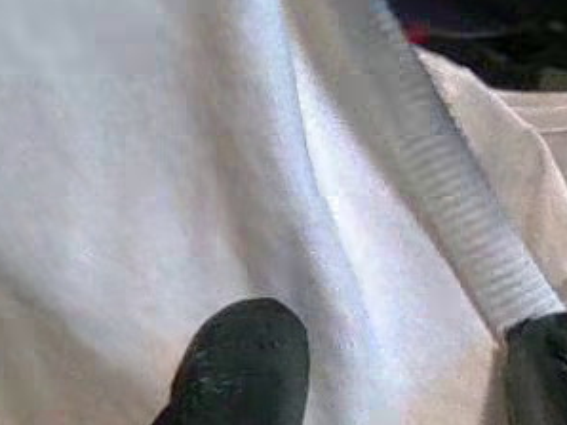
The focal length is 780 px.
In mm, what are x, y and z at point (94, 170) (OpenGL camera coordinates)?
(-31, 7, -131)

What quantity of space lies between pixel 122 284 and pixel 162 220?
12 millimetres

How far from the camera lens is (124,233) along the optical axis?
0.12 meters

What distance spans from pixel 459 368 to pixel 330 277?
0.074 ft

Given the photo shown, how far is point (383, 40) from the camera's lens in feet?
0.36

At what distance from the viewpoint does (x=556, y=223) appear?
1.550 ft

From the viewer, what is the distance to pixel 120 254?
0.408 feet

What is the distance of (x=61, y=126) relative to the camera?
0.436 feet

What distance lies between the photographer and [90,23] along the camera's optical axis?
137mm

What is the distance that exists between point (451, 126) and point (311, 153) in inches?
0.81

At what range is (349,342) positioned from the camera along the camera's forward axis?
108 mm

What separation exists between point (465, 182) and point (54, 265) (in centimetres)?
7.0

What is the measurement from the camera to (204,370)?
3.24 inches

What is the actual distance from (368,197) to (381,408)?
3.0 cm

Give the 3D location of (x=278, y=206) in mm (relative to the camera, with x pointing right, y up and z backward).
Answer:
(-1, 1, -113)

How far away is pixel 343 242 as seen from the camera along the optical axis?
111mm

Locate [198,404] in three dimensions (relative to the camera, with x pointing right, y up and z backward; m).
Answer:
(-0.008, -0.018, -0.073)

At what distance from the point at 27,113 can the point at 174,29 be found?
0.093 feet
